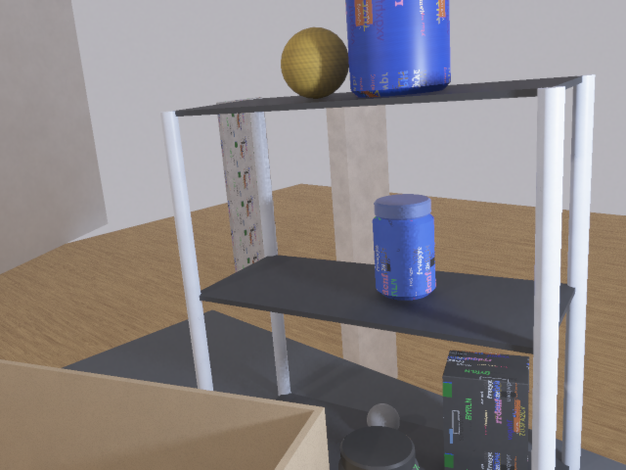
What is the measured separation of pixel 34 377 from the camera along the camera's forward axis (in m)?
0.617

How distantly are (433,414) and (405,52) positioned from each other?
0.481m

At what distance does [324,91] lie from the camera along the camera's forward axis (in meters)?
0.585

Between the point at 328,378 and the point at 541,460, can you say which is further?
the point at 328,378

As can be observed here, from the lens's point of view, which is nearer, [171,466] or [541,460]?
[541,460]

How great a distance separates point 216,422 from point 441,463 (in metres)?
0.284

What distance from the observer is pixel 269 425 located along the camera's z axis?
0.524 m

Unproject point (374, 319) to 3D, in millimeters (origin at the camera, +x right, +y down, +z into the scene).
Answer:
(57, 79, 579)

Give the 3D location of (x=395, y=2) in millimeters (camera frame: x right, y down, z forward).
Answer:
(67, -188, 502)

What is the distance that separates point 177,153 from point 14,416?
13.22 inches

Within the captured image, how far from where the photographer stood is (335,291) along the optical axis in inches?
25.96

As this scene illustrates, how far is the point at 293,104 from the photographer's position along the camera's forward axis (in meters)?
0.553

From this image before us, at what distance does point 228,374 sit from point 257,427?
1.373 ft

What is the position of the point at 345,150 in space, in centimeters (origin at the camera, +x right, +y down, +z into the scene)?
(10.9, -28.6, 208.4)

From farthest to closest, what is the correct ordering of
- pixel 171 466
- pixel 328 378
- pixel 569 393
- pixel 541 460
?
pixel 328 378 → pixel 569 393 → pixel 171 466 → pixel 541 460

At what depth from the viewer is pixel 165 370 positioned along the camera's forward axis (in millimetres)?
963

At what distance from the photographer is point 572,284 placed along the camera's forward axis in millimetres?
623

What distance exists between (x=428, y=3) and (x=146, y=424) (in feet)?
1.486

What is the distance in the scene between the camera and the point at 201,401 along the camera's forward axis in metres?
0.544

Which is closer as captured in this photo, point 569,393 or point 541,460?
point 541,460

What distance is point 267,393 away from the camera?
874 mm

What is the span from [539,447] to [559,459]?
0.670 ft

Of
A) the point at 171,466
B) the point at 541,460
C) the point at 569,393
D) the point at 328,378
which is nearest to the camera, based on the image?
the point at 541,460
